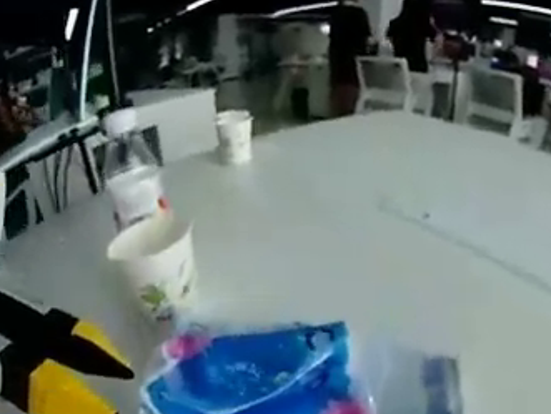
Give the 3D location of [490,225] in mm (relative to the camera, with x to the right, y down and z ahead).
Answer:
(273, 14, 395)

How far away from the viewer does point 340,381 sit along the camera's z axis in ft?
0.625

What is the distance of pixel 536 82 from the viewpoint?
2064 millimetres

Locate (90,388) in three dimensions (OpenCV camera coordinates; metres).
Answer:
(-0.165, 0.136, 0.239)

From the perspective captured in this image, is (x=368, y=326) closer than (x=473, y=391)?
No

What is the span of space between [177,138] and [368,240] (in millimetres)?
1806

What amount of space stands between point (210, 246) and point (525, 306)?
13.56 inches

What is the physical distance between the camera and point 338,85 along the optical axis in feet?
10.444

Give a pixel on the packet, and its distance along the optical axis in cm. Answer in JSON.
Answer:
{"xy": [257, 399], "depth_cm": 17.6}

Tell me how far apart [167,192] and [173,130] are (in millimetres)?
1501

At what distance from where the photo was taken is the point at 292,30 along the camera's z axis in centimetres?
488.5

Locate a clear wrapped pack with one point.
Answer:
(433, 399)

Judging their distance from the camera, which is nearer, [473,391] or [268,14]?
[473,391]

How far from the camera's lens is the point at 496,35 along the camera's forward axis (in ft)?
8.665

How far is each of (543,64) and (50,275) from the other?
11.350 ft

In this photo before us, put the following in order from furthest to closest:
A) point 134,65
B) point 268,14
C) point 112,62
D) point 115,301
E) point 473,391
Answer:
1. point 268,14
2. point 134,65
3. point 112,62
4. point 115,301
5. point 473,391

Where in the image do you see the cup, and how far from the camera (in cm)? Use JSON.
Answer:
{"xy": [155, 268], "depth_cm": 25.7}

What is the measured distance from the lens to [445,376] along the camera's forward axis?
192mm

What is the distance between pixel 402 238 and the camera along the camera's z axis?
38.3 centimetres

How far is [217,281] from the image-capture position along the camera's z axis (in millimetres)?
348
